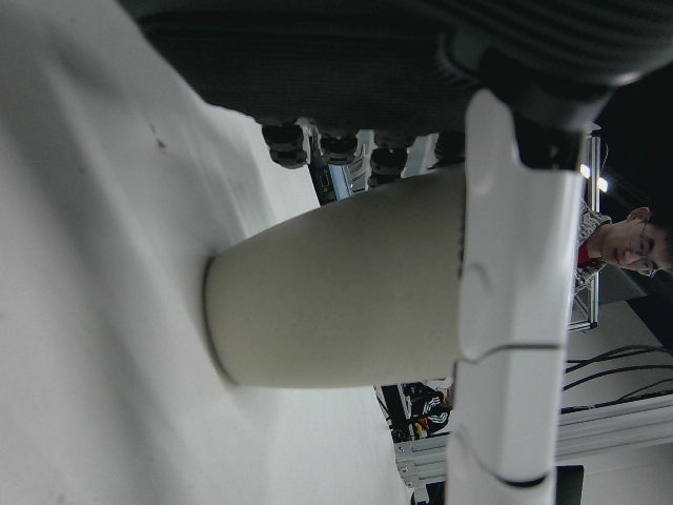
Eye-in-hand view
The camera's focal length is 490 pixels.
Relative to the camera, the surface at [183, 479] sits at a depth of 136 mm.
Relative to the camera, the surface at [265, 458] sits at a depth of 202 mm.
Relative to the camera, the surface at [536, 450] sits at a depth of 87 mm.
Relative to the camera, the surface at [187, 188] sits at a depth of 184 mm.
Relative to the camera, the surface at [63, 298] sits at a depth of 105 mm.
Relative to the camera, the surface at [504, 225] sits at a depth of 78 mm.
